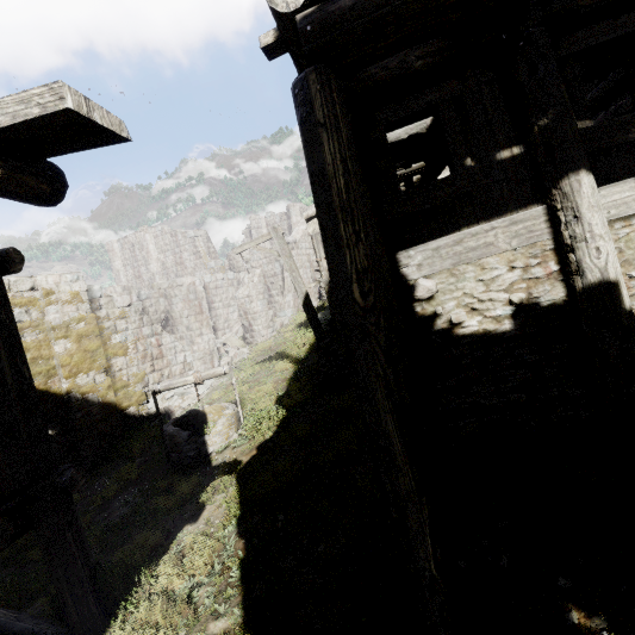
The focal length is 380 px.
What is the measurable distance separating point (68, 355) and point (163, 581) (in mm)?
9981

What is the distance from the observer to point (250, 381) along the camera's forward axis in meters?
15.1

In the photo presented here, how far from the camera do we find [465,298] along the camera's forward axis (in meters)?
4.93

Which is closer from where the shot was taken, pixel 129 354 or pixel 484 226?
pixel 484 226

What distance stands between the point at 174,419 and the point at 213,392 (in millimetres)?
4795

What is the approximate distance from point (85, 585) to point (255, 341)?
1690 cm

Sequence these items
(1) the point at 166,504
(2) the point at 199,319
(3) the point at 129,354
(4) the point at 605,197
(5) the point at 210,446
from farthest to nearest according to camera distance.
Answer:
(2) the point at 199,319 > (3) the point at 129,354 > (5) the point at 210,446 > (1) the point at 166,504 > (4) the point at 605,197

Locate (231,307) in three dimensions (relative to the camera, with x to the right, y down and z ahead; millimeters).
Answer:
(-6074, -732, 27343)

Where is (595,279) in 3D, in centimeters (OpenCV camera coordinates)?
(323, -45, 431)

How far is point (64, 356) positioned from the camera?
1298 centimetres

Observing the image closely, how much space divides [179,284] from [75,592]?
66.7ft

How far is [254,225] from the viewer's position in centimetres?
3782

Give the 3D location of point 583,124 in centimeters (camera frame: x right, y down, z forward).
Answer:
(321, -234, 439)

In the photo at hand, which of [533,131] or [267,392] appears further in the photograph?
[267,392]

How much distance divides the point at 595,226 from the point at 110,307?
1534 cm

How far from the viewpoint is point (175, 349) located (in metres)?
17.1

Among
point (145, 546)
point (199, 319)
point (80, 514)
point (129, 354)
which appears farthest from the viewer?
point (199, 319)

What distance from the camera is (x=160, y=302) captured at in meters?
22.5

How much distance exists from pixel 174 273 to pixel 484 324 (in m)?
31.4

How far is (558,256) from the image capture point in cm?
461

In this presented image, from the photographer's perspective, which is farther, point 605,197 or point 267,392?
point 267,392

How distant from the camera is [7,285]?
40.0 ft

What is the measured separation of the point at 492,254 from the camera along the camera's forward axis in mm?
4756
